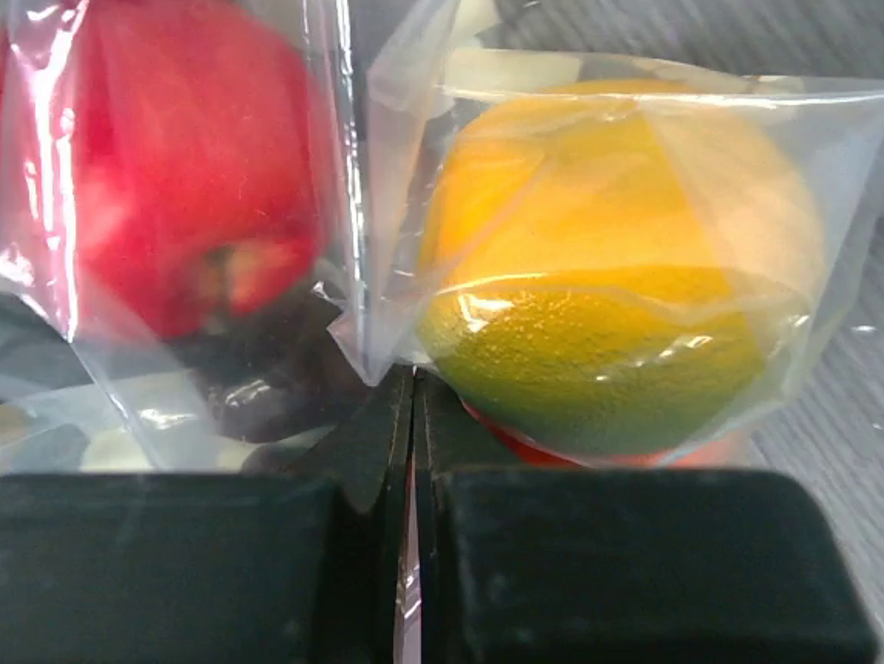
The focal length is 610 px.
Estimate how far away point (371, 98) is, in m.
0.155
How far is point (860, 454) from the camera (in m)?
0.154
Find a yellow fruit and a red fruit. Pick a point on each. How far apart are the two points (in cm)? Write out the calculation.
Yellow fruit: pixel (620, 254), depth ≈ 9.8 cm
Red fruit: pixel (158, 135), depth ≈ 11.4 cm
Offset across the image ≈ 8.6 cm
Depth offset = 11.4 - 9.8 = 1.6 cm
Distance = √(offset across the image² + depth offset²) = √(8.6² + 1.6²) = 8.7 cm
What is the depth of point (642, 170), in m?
0.103
